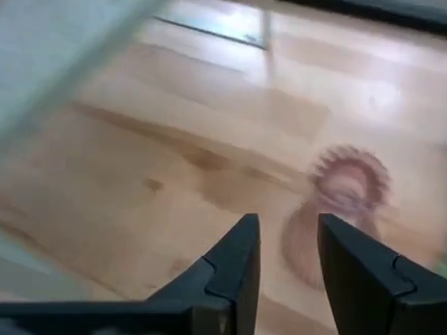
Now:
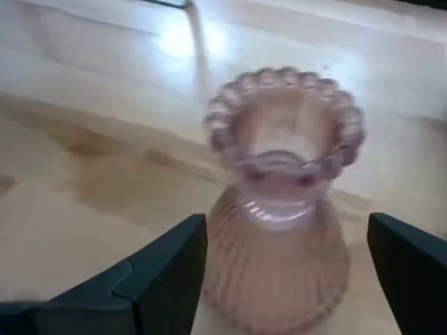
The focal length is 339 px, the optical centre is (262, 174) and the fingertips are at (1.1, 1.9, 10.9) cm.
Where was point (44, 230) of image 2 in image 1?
[185, 218]
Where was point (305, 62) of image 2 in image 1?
[355, 95]
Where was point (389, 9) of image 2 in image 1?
[432, 48]
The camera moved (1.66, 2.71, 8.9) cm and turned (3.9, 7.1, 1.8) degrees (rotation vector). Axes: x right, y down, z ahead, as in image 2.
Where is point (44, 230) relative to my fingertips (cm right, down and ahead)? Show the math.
In image 1: (185, 218)
Lens distortion: small
Without the rotation = (185, 218) rotated by (-3.9, -7.1, -1.8) degrees = (140, 247)
Disparity in x = 140 - 44 = 96 px
Pixels from centre = 140 - 262 = -122 px
Depth = (focal length · move right - pixels from centre · move ahead) / disparity = (339 · 1.66 - (-122) · 8.9) / 96 = (562.74 - (-1085.8)) / 96 = 1648.54 / 96 = 17.2 cm
Right of the camera ≈ -11.2 cm
Down from the camera ≈ 2.9 cm
Offset = (right, down, depth) - fingertips = (-11.2, 2.9, 17.2) - (1.1, 1.9, 10.9) = (-12.3, 1.0, 6.3) cm
Between the fingers? no
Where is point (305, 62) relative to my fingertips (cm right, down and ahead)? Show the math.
In image 1: (355, 95)
Lens distortion: small
Without the rotation = (355, 95) rotated by (-3.9, -7.1, -1.8) degrees = (308, 119)
Disparity in y = 119 - 62 = 57 px
Pixels from centre = 119 - 174 = -55 px
Depth = (focal length · move down - pixels from centre · move ahead) / disparity = (339 · 2.71 - (-55) · 8.9) / 57 = (918.69 - (-489.5)) / 57 = 1408.19 / 57 = 24.7 cm
Right of the camera = (x - centre x) · depth / focal length = (305 - 262) · 24.7 / 339 = 3.1 cm
Down from the camera = (y - centre y) · depth / focal length = (62 - 174) · 24.7 / 339 = -8.2 cm
Offset = (right, down, depth) - fingertips = (3.1, -8.2, 24.7) - (1.1, 1.9, 10.9) = (2.0, -10.1, 13.8) cm
Between the fingers? no
